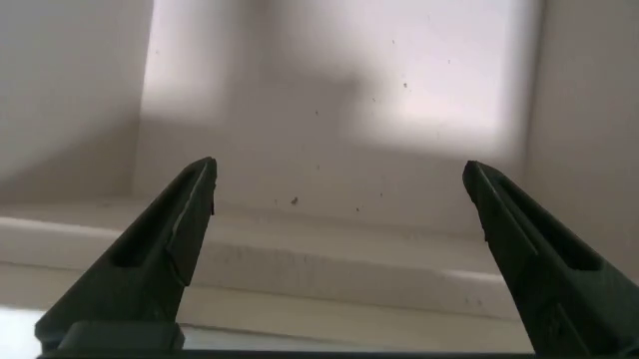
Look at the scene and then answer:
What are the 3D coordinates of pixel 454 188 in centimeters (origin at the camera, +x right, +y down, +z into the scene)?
(10.0, 0.9, 24.1)

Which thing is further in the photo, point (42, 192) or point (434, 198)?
point (434, 198)

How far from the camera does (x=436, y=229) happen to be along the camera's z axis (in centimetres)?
24.3

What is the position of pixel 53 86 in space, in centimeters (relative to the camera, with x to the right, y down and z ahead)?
(-13.0, -4.5, 15.9)

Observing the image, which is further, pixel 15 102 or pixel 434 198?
pixel 434 198

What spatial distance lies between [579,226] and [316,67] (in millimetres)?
197

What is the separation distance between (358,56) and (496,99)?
0.107 metres

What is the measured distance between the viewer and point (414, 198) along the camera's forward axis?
0.240 m

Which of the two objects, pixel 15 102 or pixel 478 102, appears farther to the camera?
pixel 478 102

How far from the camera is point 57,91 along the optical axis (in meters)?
0.162

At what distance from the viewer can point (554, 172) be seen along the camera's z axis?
0.218 m

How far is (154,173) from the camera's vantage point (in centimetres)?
24.1

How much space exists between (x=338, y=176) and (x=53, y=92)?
17.0 cm

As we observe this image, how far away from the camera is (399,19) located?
0.240 metres

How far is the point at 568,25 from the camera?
22.0 centimetres

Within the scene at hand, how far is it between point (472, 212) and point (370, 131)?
0.318 ft

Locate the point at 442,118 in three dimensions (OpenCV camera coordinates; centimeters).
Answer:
(9.1, -4.3, 24.0)

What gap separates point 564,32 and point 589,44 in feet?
0.092

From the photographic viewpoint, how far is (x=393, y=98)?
0.785 ft

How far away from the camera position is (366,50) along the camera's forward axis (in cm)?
23.9

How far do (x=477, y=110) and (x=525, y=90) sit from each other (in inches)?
1.53
